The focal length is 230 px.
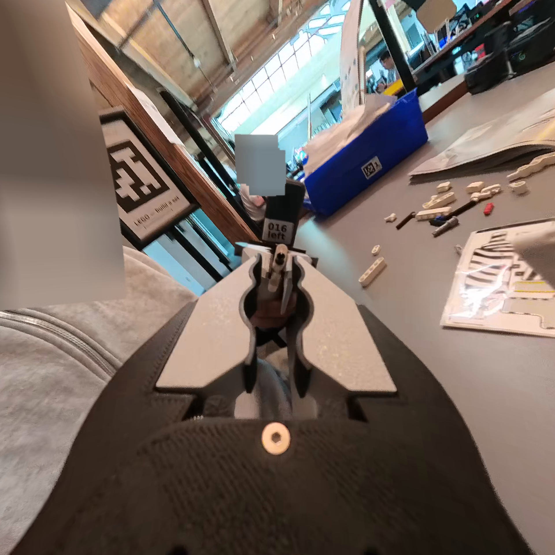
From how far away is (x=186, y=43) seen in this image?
385.5cm

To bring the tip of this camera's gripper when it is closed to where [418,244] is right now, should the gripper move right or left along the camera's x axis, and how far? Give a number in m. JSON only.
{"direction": "right", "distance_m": 0.150}

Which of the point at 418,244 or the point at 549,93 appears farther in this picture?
the point at 549,93

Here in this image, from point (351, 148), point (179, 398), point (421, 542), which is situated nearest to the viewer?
point (421, 542)

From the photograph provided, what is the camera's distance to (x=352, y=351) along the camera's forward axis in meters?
0.074

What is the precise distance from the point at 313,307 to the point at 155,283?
260 millimetres

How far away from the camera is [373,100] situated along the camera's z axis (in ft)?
1.534

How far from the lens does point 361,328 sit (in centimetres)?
8.2

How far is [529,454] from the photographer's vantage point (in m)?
0.094

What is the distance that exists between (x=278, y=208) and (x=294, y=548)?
286 mm

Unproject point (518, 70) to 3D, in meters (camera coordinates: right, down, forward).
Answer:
(0.476, -0.409, 0.460)

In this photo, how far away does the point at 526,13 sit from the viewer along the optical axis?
2.199 ft

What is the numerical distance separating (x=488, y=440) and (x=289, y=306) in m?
0.190

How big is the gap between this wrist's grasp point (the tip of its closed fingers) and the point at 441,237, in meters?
0.183

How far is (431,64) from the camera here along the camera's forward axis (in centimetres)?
223.0

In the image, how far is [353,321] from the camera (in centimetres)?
8.5

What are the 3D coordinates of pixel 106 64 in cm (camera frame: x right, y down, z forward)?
(-109.2, -136.3, 148.7)

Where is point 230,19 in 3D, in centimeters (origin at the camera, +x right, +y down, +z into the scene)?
(-81.8, -449.3, 405.5)

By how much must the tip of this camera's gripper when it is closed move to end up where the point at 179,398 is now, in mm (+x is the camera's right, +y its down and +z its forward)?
(-26, 46, -92)

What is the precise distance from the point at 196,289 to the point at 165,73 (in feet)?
12.298

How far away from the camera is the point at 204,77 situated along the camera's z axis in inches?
195.17

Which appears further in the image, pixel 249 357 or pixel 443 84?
pixel 443 84

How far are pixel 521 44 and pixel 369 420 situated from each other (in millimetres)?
732

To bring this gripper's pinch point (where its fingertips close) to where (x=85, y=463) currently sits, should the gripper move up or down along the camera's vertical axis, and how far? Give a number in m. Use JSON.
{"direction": "down", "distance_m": 0.054}

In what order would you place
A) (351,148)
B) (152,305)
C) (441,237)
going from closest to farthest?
(441,237) → (152,305) → (351,148)

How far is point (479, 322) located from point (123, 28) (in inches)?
182.82

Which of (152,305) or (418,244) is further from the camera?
(152,305)
